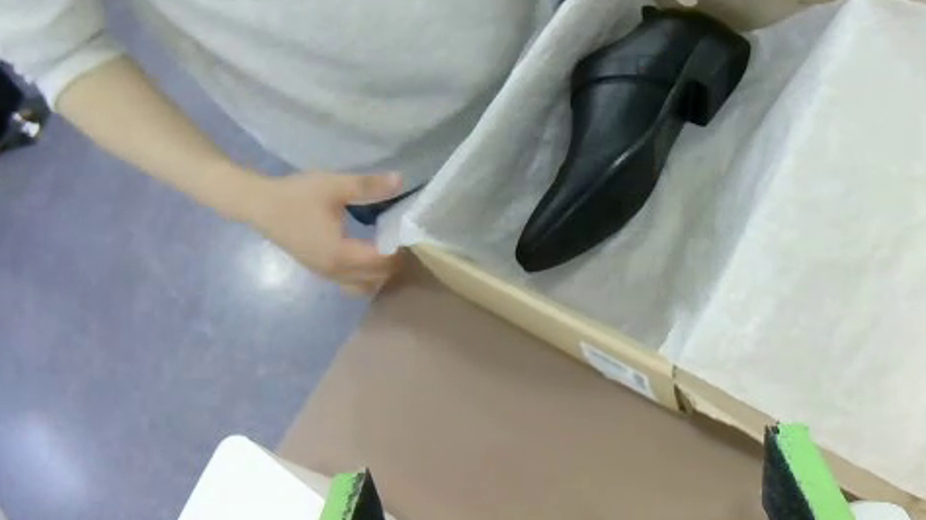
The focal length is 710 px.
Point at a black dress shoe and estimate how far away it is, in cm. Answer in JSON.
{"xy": [665, 77], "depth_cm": 53.1}
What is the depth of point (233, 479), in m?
0.414
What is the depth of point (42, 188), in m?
2.397
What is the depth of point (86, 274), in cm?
210.0
